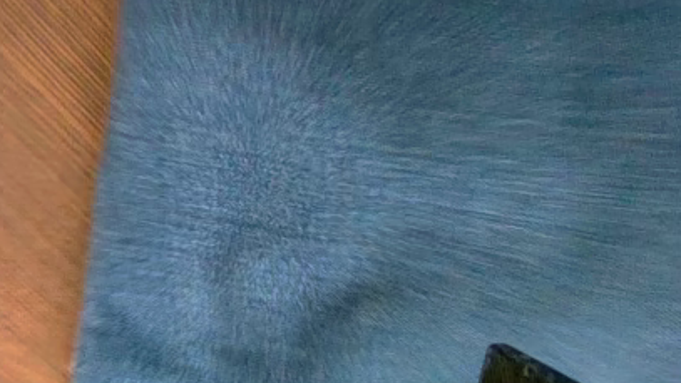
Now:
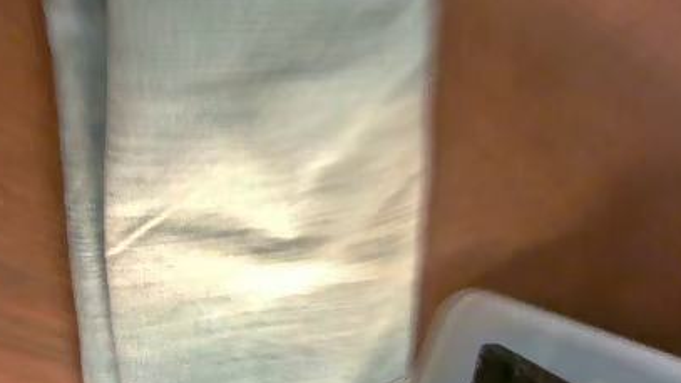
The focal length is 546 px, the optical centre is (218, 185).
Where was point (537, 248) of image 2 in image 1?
out of view
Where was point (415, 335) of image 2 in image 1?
out of view
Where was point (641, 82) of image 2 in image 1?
out of view
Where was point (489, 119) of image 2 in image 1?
out of view
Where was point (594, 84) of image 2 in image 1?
out of view
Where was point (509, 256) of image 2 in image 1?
out of view
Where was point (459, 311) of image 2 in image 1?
out of view
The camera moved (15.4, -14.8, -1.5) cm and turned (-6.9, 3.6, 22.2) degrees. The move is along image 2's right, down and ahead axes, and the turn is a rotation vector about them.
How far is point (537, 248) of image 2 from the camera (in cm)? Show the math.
In image 1: out of view, so can't triangulate
Depth by eye ≈ 30.3 cm
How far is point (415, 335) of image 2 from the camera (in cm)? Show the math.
In image 1: out of view, so can't triangulate
Depth by eye ≈ 28.8 cm
